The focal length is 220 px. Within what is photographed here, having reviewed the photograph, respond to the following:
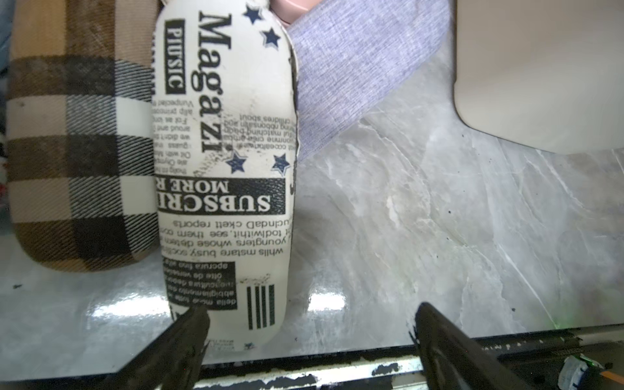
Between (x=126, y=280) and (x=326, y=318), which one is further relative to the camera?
(x=326, y=318)

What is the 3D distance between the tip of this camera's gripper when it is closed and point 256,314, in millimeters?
30

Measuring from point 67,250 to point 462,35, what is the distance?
0.31m

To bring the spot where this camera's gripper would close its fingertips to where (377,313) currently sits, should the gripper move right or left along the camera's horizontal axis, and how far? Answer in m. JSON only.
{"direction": "right", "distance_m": 0.051}

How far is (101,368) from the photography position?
116 mm

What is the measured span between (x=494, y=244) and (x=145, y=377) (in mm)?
268

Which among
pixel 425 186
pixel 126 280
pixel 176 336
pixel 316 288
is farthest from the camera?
pixel 425 186

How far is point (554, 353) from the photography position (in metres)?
0.22

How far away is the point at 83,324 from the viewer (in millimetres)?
116

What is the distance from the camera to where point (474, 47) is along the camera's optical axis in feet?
0.61

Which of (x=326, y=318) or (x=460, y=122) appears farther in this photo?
(x=460, y=122)

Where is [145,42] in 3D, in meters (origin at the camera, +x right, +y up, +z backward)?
(-0.080, 0.068, -0.106)

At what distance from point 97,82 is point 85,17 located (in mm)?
28

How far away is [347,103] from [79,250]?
0.480 ft

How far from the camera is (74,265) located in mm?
94

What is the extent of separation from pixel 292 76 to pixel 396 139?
0.395 ft

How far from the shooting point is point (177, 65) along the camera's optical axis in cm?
8.4

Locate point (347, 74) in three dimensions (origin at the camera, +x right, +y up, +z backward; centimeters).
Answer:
(2.2, 6.6, -13.0)

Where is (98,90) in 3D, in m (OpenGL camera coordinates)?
(-0.092, 0.041, -0.094)

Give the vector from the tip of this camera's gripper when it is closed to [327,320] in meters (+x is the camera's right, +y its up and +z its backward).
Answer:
(0.012, -0.035, -0.060)

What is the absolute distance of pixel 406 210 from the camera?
0.18m

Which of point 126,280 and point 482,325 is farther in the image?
point 482,325

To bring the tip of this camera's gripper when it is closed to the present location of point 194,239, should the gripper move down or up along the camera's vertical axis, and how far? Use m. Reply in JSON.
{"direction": "up", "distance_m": 0.032}

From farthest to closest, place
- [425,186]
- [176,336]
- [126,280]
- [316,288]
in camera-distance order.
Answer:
[425,186] > [316,288] > [126,280] > [176,336]

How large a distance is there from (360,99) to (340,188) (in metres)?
0.06

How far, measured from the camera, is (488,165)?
8.52 inches

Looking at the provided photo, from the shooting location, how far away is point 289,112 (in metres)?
0.10
